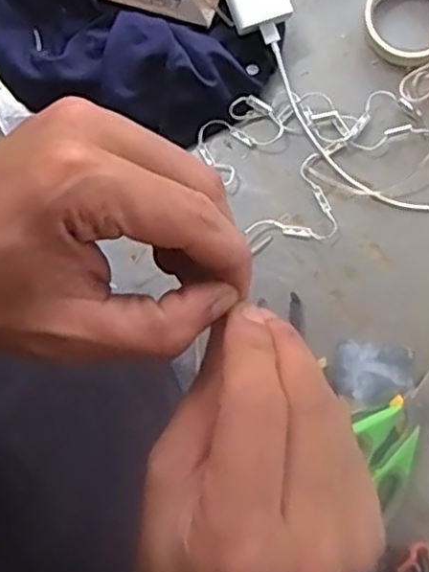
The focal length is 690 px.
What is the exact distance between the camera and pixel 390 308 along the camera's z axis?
0.64 metres

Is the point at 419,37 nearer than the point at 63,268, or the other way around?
the point at 63,268

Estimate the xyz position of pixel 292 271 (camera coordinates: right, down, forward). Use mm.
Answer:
(74, -15, 645)

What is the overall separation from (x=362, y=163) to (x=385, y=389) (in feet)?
0.69

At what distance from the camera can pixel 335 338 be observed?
638 mm

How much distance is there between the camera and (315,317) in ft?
2.10

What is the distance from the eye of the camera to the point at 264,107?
658 mm

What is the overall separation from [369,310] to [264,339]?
41.6 centimetres

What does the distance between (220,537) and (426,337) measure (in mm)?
455

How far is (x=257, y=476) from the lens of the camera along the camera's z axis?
0.21m

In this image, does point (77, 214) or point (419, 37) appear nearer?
point (77, 214)

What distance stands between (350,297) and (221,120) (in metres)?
0.21

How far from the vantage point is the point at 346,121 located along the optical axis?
644mm

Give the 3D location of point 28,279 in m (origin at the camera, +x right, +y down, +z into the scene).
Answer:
(-0.056, -0.003, 0.225)

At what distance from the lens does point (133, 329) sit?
0.770 ft

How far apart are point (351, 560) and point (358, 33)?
559 mm

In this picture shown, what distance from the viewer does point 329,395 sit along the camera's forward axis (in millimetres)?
235

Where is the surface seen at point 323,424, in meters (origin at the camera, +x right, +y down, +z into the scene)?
(0.036, 0.044, 0.227)

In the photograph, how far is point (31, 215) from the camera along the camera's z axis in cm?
21.5

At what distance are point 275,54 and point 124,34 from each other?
0.14 metres

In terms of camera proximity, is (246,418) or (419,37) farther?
(419,37)
